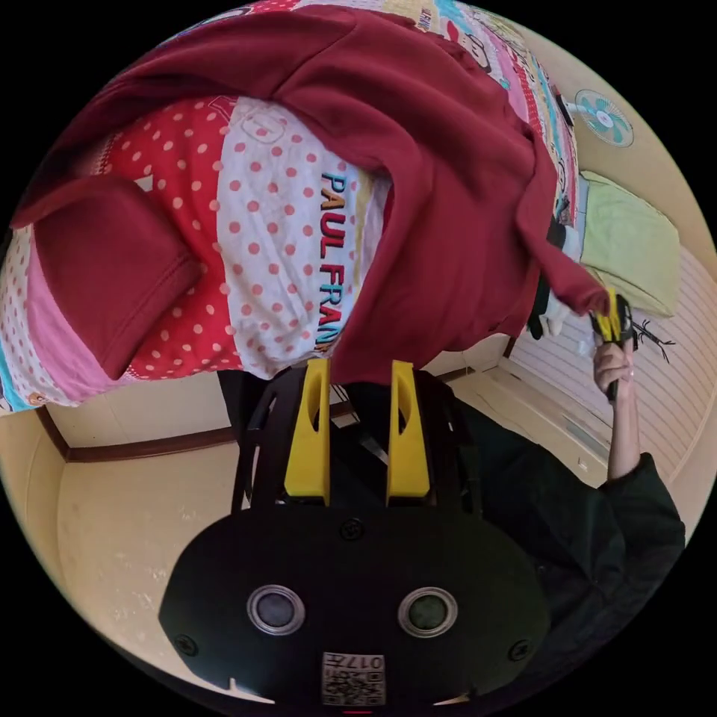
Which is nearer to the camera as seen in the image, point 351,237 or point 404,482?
point 404,482

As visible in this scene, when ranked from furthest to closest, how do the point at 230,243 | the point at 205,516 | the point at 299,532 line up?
the point at 205,516 > the point at 230,243 > the point at 299,532

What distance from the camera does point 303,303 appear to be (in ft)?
0.55

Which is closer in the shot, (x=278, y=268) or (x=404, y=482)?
(x=404, y=482)

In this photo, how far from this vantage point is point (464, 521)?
46mm

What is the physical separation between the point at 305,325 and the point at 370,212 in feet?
0.39

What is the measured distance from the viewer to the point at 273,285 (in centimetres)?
14.7

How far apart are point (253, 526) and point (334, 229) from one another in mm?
188

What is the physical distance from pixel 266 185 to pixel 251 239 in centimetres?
4.2

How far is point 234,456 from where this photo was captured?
78.9 cm

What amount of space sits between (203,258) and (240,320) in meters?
0.05

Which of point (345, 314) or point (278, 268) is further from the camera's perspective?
point (345, 314)

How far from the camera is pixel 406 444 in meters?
0.08

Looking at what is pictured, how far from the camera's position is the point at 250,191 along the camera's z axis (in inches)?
4.11

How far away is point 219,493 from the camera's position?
619mm

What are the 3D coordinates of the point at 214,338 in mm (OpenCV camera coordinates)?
(-115, -21, 142)

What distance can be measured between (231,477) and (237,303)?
873 mm

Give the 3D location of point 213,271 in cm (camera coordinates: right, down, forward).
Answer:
(-10.2, -6.5, 11.6)

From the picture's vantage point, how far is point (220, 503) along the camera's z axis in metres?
0.58

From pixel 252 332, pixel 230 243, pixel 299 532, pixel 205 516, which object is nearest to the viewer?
pixel 299 532

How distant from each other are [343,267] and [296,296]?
4.8 cm

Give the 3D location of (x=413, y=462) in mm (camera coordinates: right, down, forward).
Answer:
(19, 35, 69)

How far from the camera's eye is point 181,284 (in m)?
0.10
